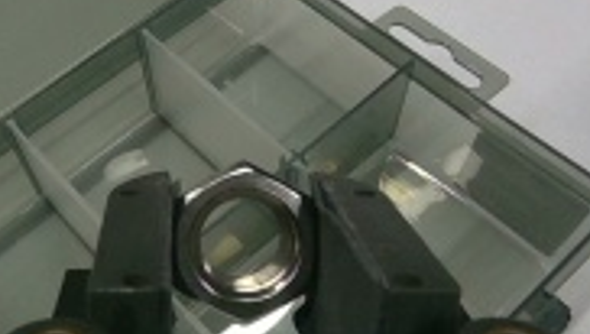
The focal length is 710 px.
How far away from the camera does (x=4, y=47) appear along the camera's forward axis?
250 mm

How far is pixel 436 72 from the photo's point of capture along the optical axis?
0.202 m

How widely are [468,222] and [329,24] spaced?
0.073 metres

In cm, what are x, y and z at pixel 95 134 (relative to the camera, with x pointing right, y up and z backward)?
(-6.8, 1.1, -23.2)

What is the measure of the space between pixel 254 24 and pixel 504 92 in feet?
0.287

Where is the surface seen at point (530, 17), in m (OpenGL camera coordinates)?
(0.083, 0.053, -0.270)

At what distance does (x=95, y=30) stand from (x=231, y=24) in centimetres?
5.2

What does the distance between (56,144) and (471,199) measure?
0.133 m

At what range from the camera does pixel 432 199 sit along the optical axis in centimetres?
22.6

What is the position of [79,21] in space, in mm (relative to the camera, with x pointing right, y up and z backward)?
(-81, 55, -257)

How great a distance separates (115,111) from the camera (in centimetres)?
23.6

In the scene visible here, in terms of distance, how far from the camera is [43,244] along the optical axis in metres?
0.211

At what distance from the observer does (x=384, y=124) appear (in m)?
0.218

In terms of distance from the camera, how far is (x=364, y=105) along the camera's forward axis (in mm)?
197

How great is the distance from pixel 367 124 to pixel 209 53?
0.072 meters

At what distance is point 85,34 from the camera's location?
0.833ft

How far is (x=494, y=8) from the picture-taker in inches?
10.71

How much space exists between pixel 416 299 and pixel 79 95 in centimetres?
16.4
